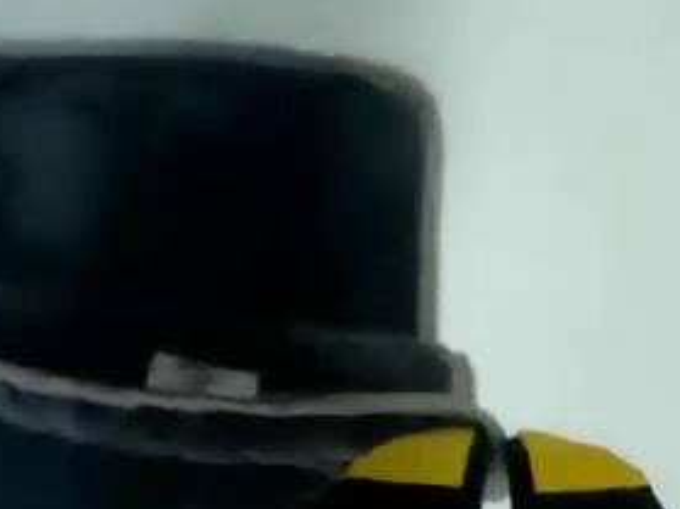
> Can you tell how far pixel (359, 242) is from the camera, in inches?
It's 9.1 in away.
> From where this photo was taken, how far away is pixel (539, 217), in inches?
Looks like 9.3 in.
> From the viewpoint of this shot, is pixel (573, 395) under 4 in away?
no
